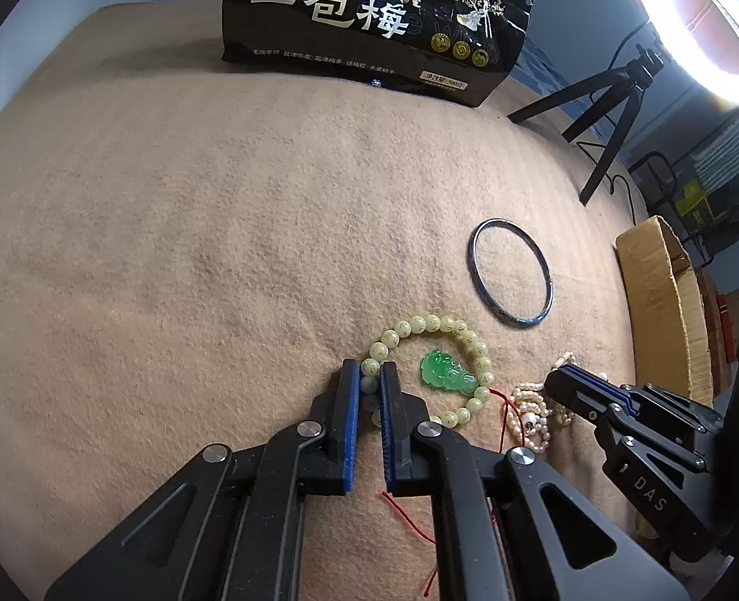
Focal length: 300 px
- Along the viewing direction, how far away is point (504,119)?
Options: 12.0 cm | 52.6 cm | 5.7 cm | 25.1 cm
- 25.1 cm
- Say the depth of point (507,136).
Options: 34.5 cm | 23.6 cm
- 23.6 cm
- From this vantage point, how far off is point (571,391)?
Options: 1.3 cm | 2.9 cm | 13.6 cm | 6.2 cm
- 13.6 cm
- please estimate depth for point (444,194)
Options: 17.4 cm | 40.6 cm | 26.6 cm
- 17.4 cm
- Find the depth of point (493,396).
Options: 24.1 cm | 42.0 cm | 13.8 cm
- 13.8 cm
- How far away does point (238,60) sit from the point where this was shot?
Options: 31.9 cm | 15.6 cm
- 15.6 cm
